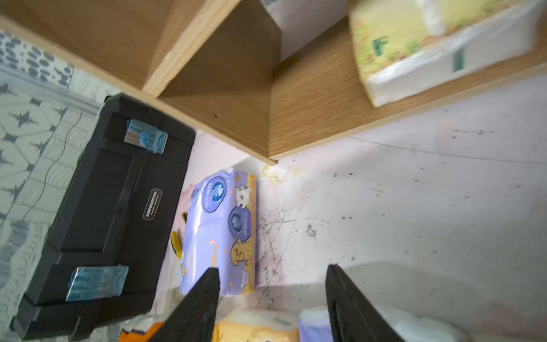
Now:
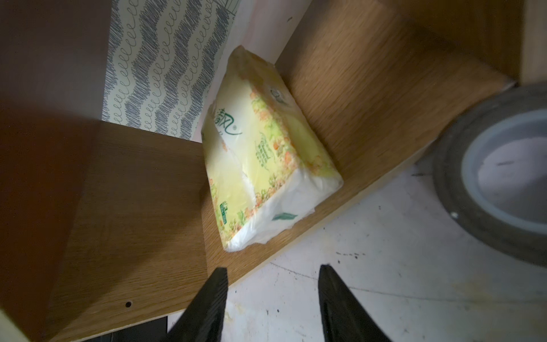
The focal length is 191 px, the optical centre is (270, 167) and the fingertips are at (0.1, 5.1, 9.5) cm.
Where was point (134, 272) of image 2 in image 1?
[222, 94]
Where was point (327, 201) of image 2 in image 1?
[499, 66]
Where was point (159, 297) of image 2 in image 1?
[236, 128]
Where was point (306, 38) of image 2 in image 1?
out of view
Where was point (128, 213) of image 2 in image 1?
[221, 42]
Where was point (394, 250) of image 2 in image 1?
[537, 128]
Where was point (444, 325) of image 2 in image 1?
out of view
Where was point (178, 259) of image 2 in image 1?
[251, 110]
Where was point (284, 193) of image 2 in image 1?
[501, 20]
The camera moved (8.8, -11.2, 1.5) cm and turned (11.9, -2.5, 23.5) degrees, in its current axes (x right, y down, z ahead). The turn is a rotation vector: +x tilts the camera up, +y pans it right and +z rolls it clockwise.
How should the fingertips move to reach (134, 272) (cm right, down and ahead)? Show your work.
Match in image 1: (222, 94)
Lens distortion: small, but non-square pixels can throw off triangulation
Depth by eye: about 21.0 cm
Right of the camera: about -15.0 cm
Down from the camera: about 10.8 cm
From the fingertips = (right, down, depth) - fingertips = (-15.0, 10.8, 21.0) - (0.1, 5.1, 9.5) = (-15.1, 5.7, 11.5) cm
Is that point where the fingertips would close? no
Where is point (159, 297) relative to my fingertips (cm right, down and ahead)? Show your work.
Match in image 1: (236, 128)
Lens distortion: small, but non-square pixels can throw off triangulation
Depth by eye: about 20.9 cm
Right of the camera: about -12.2 cm
Down from the camera: about 13.3 cm
From the fingertips = (right, down, depth) - fingertips = (-12.2, 13.3, 20.9) - (0.1, 5.1, 9.5) = (-12.3, 8.2, 11.4) cm
Is that point where the fingertips would close? no
